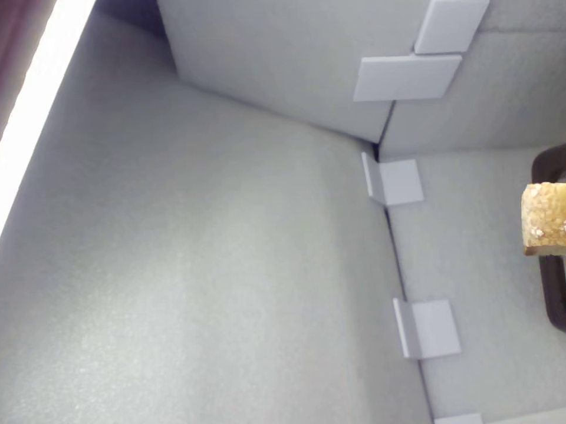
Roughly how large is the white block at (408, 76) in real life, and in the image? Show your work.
Real size: about 12.9 cm
Endpoints: (357, 79), (453, 75)
Size in pixels = sqrt((453 - 357)^2 + (79 - 75)^2) = 96 px
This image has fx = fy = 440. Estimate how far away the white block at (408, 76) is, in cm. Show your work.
Depth = focal length * real size / size in pixels = 440 * 12.9 / 96 = 59.1 cm
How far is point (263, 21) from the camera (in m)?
0.463
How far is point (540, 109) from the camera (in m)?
0.690
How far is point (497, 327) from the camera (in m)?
0.640
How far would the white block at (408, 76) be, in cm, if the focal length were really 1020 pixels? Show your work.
Depth = focal length * real size / size in pixels = 1020 * 12.9 / 96 = 137.1 cm
